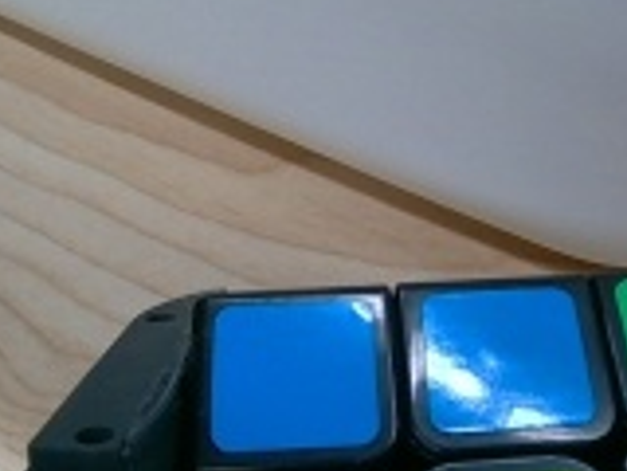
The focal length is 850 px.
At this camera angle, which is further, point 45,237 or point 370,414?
point 45,237

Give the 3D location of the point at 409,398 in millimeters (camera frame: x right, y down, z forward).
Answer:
(9, 16, 81)

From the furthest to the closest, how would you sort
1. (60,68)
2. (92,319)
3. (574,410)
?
(60,68) → (92,319) → (574,410)

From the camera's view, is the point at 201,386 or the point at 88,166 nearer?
the point at 201,386

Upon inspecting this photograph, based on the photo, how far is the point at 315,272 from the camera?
168mm

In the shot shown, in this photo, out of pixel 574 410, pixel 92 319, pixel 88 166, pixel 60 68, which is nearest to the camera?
pixel 574 410

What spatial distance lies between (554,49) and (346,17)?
3.3 cm

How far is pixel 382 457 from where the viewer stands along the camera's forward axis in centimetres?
7.8

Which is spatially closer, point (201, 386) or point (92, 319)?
point (201, 386)

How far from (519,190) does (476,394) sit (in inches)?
2.45

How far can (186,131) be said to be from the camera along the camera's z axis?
0.653 feet

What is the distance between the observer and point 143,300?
168mm

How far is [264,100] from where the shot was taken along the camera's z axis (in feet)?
0.526

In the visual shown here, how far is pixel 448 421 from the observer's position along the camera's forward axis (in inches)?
3.12

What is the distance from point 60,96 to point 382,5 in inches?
4.33

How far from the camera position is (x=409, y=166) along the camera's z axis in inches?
5.83

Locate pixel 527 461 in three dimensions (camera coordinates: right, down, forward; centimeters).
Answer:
(2.0, 2.1, 7.6)

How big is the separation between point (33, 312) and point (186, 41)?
0.194 feet

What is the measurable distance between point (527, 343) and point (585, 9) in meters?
0.047

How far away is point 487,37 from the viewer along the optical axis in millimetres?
119

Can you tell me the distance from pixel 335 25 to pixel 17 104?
0.343 ft

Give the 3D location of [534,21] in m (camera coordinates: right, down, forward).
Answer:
(0.029, -0.028, 0.112)

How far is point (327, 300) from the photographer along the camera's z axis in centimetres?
9.0
